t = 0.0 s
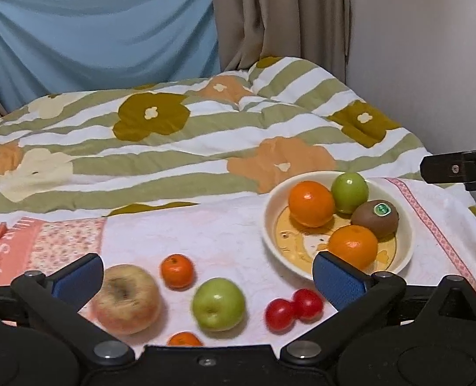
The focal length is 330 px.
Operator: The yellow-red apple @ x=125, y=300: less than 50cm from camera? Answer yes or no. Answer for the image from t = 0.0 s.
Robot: Yes
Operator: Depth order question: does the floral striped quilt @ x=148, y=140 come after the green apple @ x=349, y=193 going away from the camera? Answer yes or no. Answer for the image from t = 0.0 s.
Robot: Yes
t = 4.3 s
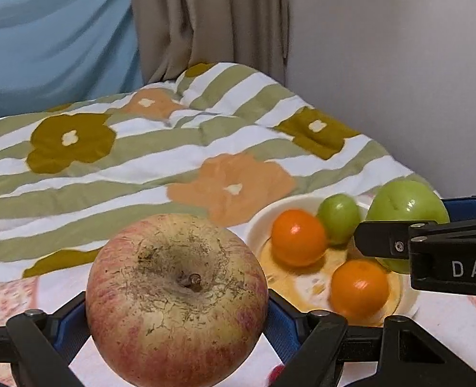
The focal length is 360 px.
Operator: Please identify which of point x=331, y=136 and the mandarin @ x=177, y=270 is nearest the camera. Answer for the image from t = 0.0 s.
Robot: The mandarin @ x=177, y=270 is closer.
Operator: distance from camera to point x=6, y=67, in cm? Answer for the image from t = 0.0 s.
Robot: Somewhere near 121.7cm.
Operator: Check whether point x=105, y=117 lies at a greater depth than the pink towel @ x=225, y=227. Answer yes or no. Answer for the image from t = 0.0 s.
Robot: Yes
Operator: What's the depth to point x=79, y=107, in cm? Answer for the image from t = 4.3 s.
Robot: 115.2cm or so.
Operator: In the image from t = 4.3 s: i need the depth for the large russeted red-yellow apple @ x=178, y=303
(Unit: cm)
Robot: About 10.6cm from the camera.
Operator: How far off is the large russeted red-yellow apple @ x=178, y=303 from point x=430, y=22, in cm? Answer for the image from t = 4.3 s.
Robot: It's about 107.6cm.
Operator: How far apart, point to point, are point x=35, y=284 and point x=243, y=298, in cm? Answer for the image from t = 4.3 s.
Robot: My estimate is 31.5cm.
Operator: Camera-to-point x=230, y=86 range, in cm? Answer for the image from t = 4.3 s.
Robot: The depth is 115.2cm.
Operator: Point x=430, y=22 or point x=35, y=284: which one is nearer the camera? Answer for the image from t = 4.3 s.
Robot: That would be point x=35, y=284.
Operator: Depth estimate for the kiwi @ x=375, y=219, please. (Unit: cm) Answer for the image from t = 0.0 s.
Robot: Approximately 37.6cm.
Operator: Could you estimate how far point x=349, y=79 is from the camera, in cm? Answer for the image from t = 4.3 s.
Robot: 122.4cm or so.
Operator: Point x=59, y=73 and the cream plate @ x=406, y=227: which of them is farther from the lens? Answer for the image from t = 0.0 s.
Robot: It would be point x=59, y=73.
